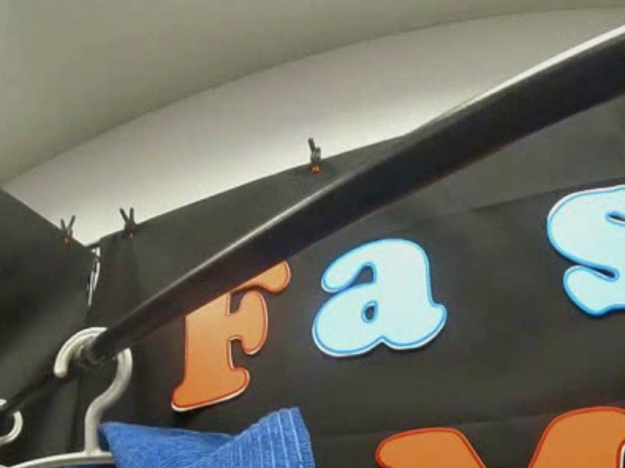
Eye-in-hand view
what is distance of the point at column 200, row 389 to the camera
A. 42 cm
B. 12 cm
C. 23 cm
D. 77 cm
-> D
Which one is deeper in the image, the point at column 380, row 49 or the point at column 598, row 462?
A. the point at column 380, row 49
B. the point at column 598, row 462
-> A
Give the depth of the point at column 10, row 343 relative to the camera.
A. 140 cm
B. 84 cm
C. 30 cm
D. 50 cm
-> B
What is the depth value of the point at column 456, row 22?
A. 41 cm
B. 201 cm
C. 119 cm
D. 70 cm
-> B
